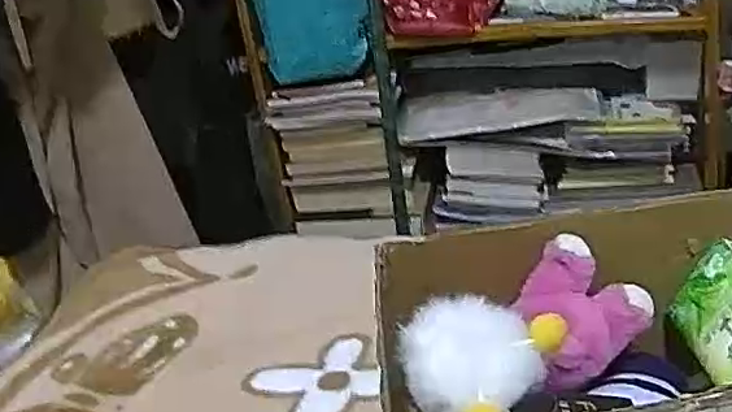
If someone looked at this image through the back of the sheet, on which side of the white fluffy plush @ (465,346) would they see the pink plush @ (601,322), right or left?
left

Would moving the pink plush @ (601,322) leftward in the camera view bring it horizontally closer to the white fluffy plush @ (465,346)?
yes

